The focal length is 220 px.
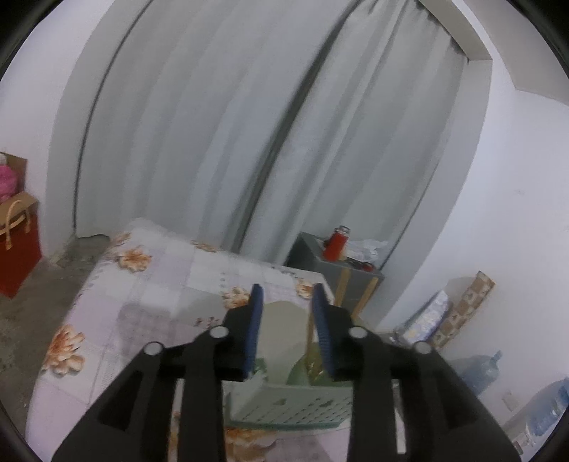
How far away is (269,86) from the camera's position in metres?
0.815

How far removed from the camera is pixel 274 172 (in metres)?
0.953

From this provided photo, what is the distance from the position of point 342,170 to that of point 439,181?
716 mm

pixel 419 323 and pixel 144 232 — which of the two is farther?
pixel 419 323

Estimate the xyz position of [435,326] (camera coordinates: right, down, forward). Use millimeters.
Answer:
(1147, 663, 1286)

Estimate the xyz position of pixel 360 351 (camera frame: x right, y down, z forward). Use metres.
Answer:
(0.027, 0.040, 0.068)

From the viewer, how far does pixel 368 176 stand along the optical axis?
1.244 meters

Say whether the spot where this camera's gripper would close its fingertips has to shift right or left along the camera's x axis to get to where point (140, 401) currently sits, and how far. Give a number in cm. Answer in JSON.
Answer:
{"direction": "left", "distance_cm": 4.2}

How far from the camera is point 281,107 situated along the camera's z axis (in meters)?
0.878

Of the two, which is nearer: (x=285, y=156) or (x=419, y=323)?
(x=285, y=156)

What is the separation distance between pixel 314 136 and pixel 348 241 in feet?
2.480

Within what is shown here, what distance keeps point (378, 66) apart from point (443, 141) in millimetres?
720

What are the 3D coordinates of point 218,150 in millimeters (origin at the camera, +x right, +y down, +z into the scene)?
(-301, -405, 905)

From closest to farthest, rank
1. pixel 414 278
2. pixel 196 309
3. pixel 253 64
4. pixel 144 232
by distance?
pixel 196 309 < pixel 144 232 < pixel 253 64 < pixel 414 278

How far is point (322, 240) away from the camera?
4.489 ft

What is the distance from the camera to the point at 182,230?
1.027 m

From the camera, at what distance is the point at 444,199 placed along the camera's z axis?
44.18 inches

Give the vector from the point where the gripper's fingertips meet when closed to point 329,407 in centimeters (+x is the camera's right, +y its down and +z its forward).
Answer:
(5.3, 16.2, 6.7)

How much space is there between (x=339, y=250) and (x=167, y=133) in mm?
1028

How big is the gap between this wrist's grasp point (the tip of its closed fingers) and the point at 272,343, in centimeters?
11.2

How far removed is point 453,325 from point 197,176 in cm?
188.1

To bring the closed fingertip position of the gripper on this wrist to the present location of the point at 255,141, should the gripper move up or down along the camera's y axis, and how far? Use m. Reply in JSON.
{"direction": "up", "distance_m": 0.482}

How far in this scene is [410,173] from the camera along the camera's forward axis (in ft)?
4.137

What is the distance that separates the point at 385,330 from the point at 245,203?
1339 mm

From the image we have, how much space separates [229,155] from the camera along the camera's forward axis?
928 millimetres

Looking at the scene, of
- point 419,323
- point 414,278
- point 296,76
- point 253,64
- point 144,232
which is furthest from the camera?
point 419,323
